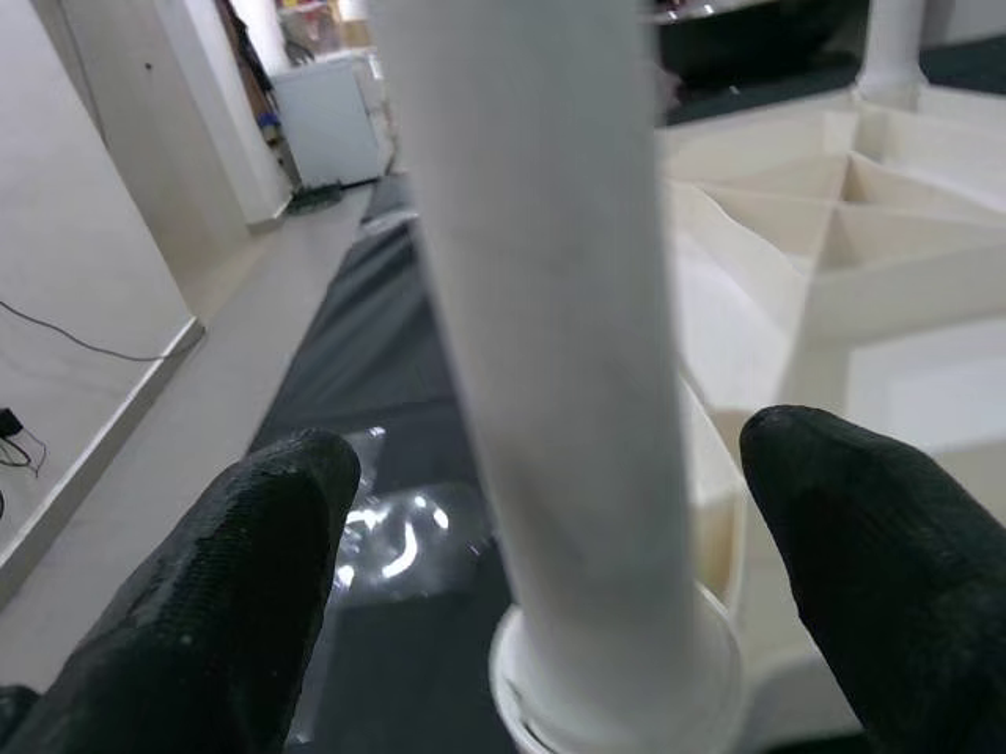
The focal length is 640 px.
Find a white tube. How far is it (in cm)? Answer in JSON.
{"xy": [522, 106], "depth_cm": 8.3}
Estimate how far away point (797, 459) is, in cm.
8.7
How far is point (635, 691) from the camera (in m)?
0.123
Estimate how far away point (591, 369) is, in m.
0.097
